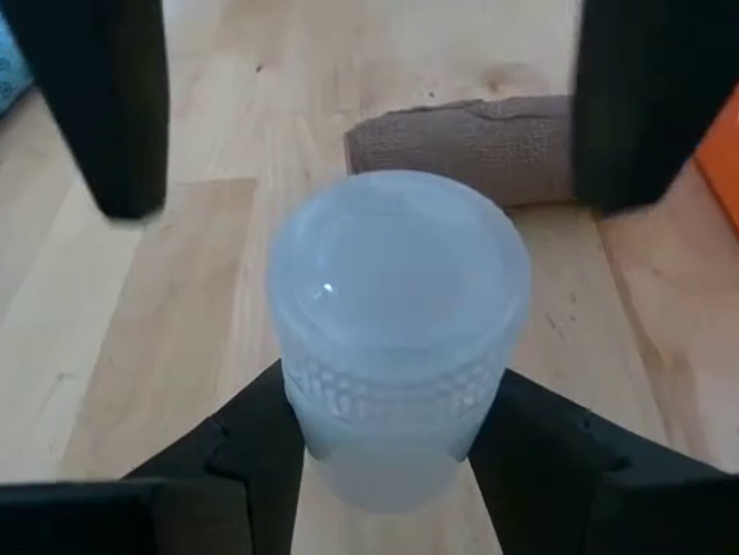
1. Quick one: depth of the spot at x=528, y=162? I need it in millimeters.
187 mm
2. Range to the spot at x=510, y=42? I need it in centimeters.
28.8 cm
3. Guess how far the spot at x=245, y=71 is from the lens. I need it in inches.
11.3 in
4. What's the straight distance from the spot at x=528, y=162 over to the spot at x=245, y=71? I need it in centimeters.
18.2 cm
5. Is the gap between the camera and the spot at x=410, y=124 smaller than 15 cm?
no
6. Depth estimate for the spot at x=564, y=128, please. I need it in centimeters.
18.6 cm
